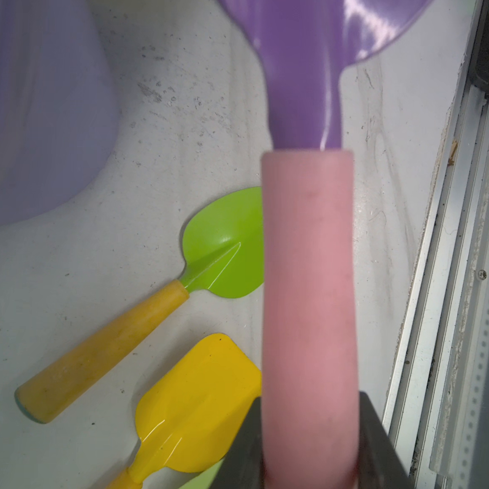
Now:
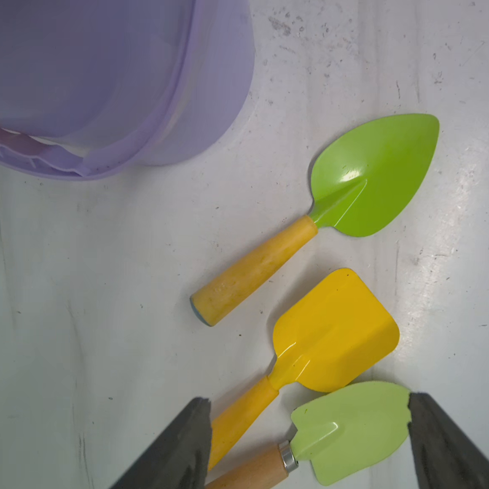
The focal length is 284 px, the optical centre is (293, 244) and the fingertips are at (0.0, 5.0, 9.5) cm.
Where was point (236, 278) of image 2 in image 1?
[84, 359]
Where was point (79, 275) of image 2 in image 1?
out of view
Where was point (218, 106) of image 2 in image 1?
[68, 169]
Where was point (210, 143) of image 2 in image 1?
[59, 203]
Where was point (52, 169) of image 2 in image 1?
out of view
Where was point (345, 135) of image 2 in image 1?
[218, 201]
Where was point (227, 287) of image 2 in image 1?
[71, 371]
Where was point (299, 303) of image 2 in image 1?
[167, 376]
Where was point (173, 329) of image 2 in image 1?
out of view
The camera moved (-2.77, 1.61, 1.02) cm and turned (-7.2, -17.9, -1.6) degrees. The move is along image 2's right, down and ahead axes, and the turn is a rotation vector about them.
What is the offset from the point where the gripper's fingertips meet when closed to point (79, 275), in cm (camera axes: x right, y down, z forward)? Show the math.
Match in image 1: out of view, so can't triangulate
Depth by eye ≈ 22.6 cm
Right of the camera ≈ -17.1 cm
Down from the camera ≈ 2.3 cm
From the fingertips = (right, down, depth) - fingertips = (-17.1, 2.3, 22.6) - (0.0, 5.0, 9.5) = (-17.1, -2.7, 13.1) cm
Would the fingertips close on that exact spot? no
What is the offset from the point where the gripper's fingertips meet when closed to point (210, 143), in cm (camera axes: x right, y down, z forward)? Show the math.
Match in image 1: (59, 203)
Lens distortion: small
Without the rotation = (59, 203) rotated by (7.2, 17.9, 1.6) degrees = (178, 171)
Parallax in x = 178 - 210 = -32 px
Pixels from centre = 178 - 293 = -115 px
Depth = (focal length · move right - pixels from centre · move ahead) / parallax = (284 · (-2.77) - (-115) · 1.02) / (-32) = (-786.68 - (-117.3)) / (-32) = -669.38 / (-32) = 20.9 cm
Right of the camera ≈ -6.1 cm
Down from the camera ≈ -7.0 cm
From the fingertips = (right, down, depth) - fingertips = (-6.1, -7.0, 20.9) - (0.0, 5.0, 9.5) = (-6.1, -12.0, 11.4) cm
Would the fingertips close on that exact spot? no
